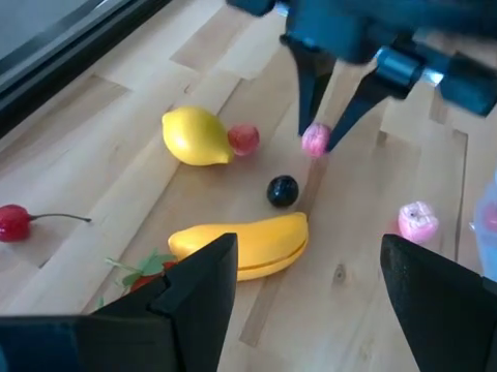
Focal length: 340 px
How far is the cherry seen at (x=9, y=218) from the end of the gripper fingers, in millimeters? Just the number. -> 202
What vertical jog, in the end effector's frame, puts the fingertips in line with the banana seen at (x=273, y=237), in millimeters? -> down by 46
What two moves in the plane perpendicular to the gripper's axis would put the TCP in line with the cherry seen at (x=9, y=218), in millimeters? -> left by 178, down by 32
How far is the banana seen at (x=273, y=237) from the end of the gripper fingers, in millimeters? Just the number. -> 106
